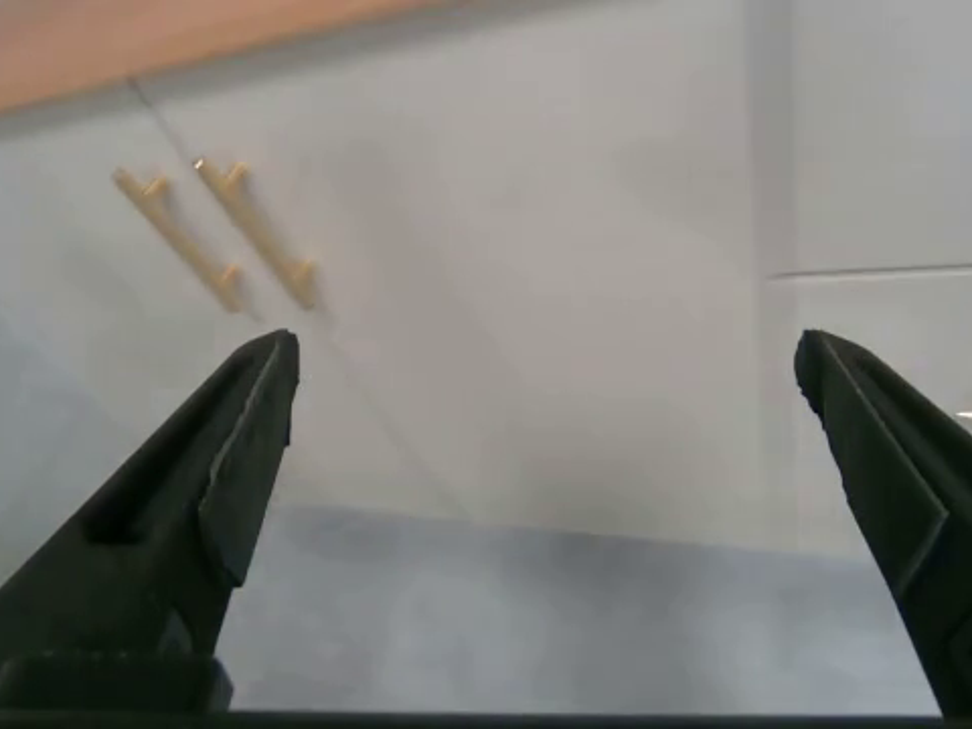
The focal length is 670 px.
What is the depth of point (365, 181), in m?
0.441
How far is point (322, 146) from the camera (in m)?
0.427
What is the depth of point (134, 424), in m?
0.837
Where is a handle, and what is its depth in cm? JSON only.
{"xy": [292, 270], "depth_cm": 52.7}
